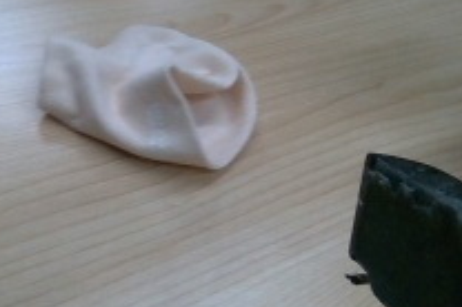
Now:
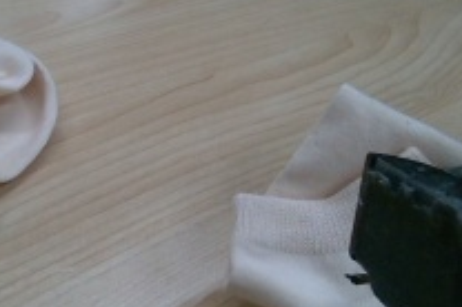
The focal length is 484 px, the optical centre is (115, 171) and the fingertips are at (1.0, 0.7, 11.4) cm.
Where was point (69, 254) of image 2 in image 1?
[281, 238]
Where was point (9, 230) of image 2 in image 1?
[226, 212]
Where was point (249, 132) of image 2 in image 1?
[426, 141]
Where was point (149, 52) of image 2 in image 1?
[319, 57]
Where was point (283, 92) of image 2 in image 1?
[453, 104]
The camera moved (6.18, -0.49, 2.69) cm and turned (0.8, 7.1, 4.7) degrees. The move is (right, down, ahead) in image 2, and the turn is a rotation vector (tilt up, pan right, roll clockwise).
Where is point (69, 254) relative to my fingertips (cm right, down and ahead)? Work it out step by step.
Same point in image 1: (281, 238)
Lens distortion: small
Corrected for the turn = (281, 238) rotated by (-0.8, -7.1, -4.7) degrees = (222, 232)
Parallax in x = 222 - 69 = 153 px
Pixels from centre = 222 - 115 = 107 px
Depth = (focal length · move right - pixels from centre · move ahead) / parallax = (484 · 6.18 - 107 · 2.69) / 153 = (2991.12 - 287.83) / 153 = 2703.29 / 153 = 17.7 cm
Right of the camera = (x - centre x) · depth / focal length = (69 - 115) · 17.7 / 484 = -1.7 cm
Down from the camera = (y - centre y) · depth / focal length = (254 - 171) · 17.7 / 484 = 3.0 cm
Offset = (right, down, depth) - fingertips = (-1.7, 3.0, 17.7) - (1.0, 0.7, 11.4) = (-2.7, 2.3, 6.3) cm
If I closed now, would that point be between the fingertips? no
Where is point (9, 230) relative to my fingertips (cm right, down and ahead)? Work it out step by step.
Same point in image 1: (226, 212)
Lens distortion: small
Corrected for the turn = (226, 212) rotated by (-0.8, -7.1, -4.7) degrees = (168, 211)
Parallax in x = 168 - 9 = 159 px
Pixels from centre = 168 - 115 = 53 px
Depth = (focal length · move right - pixels from centre · move ahead) / parallax = (484 · 6.18 - 53 · 2.69) / 159 = (2991.12 - 142.57) / 159 = 2848.55 / 159 = 17.9 cm
Right of the camera = (x - centre x) · depth / focal length = (9 - 115) · 17.9 / 484 = -3.9 cm
Down from the camera = (y - centre y) · depth / focal length = (230 - 171) · 17.9 / 484 = 2.2 cm
Offset = (right, down, depth) - fingertips = (-3.9, 2.2, 17.9) - (1.0, 0.7, 11.4) = (-4.9, 1.5, 6.5) cm
If I closed now, would that point be between the fingertips? no
